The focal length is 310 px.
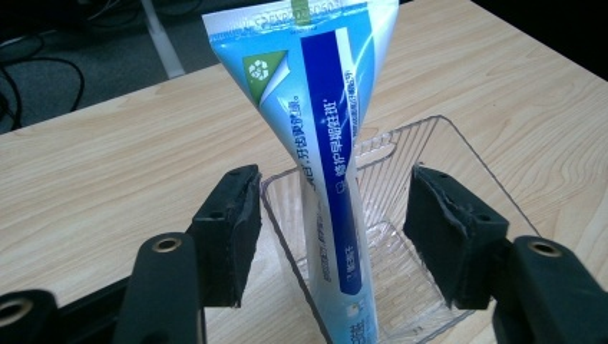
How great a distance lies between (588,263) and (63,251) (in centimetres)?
41.2

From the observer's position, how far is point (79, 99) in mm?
1194

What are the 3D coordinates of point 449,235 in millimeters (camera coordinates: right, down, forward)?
(36, 16, 76)

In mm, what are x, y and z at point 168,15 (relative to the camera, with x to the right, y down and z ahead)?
(-672, -779, 1529)

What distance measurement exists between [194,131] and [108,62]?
1319 millimetres

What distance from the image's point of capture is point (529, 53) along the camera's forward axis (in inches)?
15.75

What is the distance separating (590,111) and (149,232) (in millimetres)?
469

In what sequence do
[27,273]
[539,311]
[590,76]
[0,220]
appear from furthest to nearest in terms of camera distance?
[590,76]
[0,220]
[27,273]
[539,311]

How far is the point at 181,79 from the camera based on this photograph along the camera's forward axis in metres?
0.35

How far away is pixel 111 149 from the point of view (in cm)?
29.2

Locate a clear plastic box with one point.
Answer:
[461, 164]

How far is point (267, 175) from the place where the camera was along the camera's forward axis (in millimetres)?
283

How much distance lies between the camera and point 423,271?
0.780 ft

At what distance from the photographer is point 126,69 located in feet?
4.27

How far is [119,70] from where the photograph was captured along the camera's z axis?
4.242 ft

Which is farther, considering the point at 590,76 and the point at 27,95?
the point at 27,95

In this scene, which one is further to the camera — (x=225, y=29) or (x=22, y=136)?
(x=22, y=136)

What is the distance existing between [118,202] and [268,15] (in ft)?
0.77
